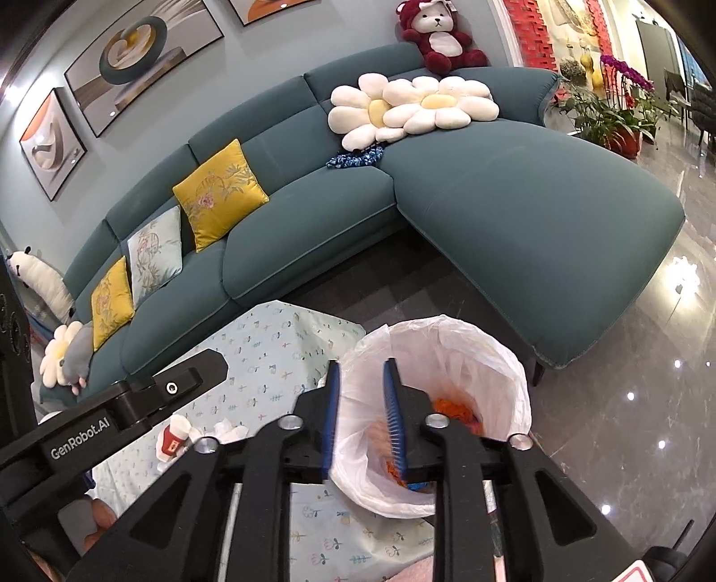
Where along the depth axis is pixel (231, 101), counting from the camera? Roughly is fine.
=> Relative to the camera, pixel (231, 101) sits at a depth of 1.10 m.
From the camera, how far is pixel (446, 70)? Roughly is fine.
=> In this image, the depth of pixel (446, 70) is roughly 1.09 m.
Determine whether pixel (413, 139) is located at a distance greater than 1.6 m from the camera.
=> No
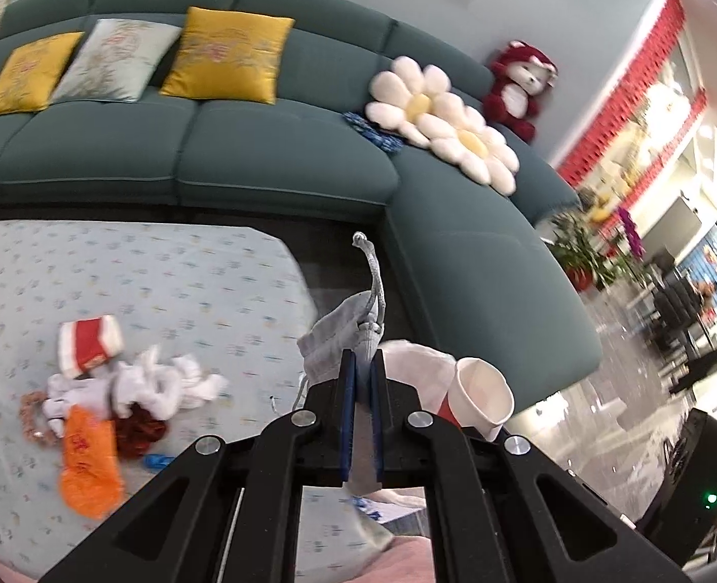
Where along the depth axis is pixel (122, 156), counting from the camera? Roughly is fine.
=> Relative to the camera, pixel (122, 156) sits at a depth of 0.61 m.
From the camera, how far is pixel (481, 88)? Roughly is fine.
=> In this image, the depth of pixel (481, 88) is roughly 1.37 m.
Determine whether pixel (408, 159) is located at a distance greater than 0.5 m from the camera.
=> Yes
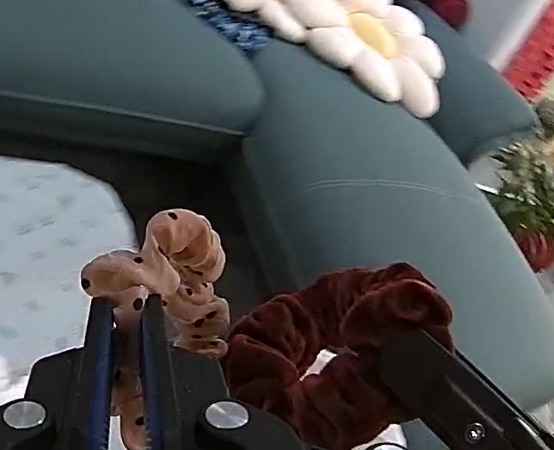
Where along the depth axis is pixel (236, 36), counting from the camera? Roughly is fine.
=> Relative to the camera, pixel (236, 36) sits at a depth of 1.19 m.
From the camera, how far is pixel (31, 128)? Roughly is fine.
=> In this image, the depth of pixel (31, 128) is roughly 0.91 m.
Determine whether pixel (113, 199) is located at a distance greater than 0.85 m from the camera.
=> No
